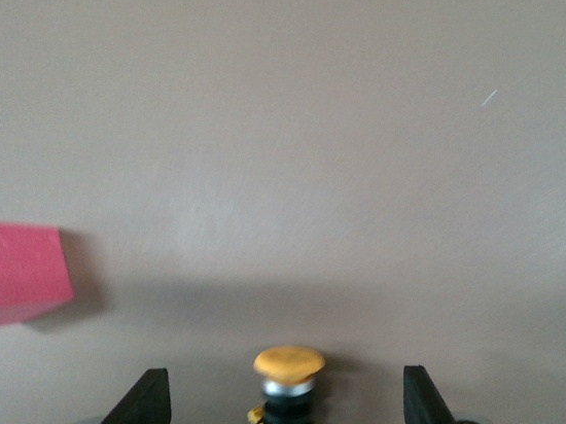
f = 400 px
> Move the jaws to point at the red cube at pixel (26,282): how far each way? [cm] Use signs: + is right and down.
-18.3, -1.1
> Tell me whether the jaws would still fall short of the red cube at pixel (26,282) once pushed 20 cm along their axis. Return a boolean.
False
